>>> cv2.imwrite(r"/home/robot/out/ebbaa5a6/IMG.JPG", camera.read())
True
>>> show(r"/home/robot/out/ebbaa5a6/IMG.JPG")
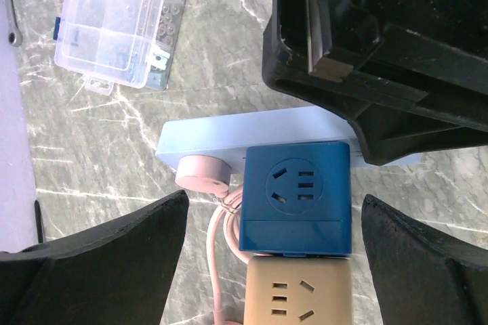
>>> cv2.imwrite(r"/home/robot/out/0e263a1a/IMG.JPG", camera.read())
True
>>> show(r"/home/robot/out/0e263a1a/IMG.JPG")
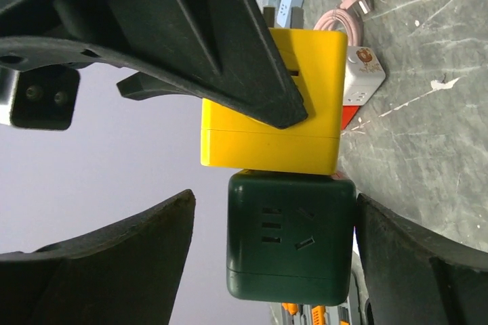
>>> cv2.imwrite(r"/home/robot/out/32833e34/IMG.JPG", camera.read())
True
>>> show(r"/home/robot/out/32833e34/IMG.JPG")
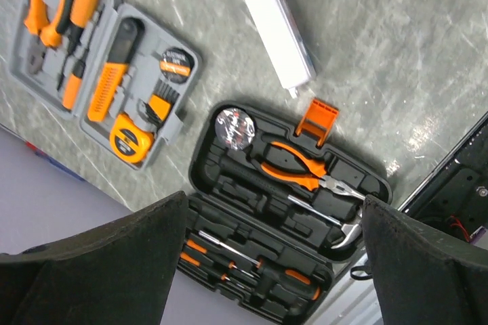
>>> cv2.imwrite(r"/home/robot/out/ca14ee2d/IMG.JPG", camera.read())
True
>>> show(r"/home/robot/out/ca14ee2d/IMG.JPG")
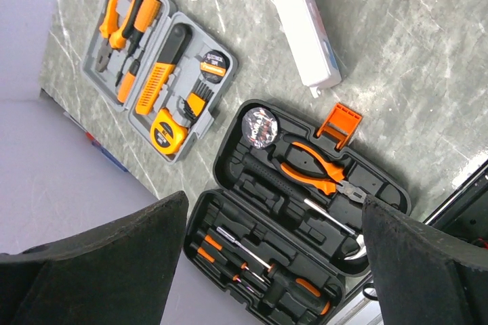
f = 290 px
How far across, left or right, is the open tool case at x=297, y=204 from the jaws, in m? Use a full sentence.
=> The side-to-side move that centers the gripper on the open tool case at x=297, y=204 is 0.02 meters to the right.
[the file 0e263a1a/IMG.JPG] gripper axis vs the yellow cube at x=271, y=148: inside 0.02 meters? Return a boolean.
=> false
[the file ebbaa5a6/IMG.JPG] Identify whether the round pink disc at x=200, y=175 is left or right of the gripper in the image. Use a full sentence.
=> The round pink disc at x=200, y=175 is positioned to the gripper's left.
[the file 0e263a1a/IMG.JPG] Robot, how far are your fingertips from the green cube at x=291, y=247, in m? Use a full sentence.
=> The green cube at x=291, y=247 sits 0.03 meters from the gripper's fingertips.
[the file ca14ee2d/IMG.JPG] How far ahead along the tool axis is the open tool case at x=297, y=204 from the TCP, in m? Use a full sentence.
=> Depth-wise, along the approach, the open tool case at x=297, y=204 lies in front of the fingers by 0.14 meters.
